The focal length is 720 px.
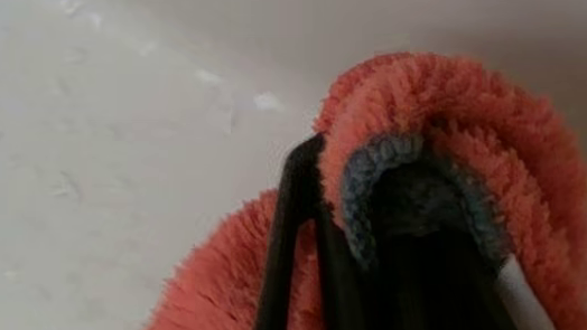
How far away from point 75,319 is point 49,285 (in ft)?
0.05

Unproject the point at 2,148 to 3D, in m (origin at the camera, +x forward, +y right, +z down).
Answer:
(0.240, -0.096, -0.005)

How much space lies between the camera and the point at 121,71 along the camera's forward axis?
22.2cm

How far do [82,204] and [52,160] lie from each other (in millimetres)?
18

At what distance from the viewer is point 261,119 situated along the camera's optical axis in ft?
0.67

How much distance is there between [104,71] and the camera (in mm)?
224

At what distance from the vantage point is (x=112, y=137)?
227 millimetres

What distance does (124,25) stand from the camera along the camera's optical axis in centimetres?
21.3

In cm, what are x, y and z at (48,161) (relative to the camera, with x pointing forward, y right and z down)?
(23.5, -7.9, -0.1)

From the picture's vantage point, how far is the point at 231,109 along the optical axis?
0.21m

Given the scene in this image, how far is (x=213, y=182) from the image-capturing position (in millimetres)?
213

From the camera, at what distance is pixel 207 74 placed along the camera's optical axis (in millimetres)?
208

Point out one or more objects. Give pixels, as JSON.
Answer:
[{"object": "towel", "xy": [482, 120]}]
